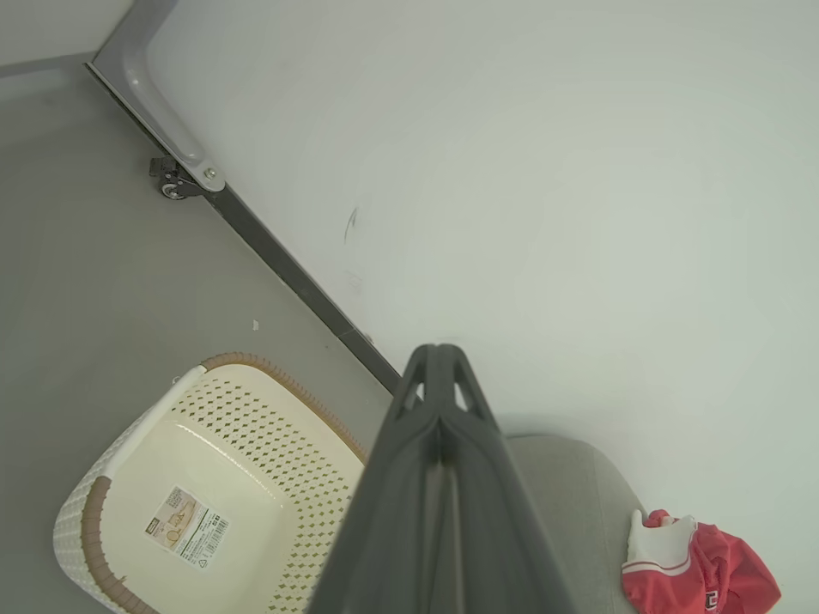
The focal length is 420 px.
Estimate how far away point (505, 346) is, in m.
0.714
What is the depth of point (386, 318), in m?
0.718
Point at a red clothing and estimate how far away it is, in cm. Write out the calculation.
Pixel: (698, 576)
Edges: (624, 564), (763, 564)
Apparent size = 763 - 624 = 139 px
True size ~ 17.4 cm
Distance from the camera = focal length * true size / apparent size = 420 * 17.4 / 139 = 52.6 cm
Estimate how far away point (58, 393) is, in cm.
38.8
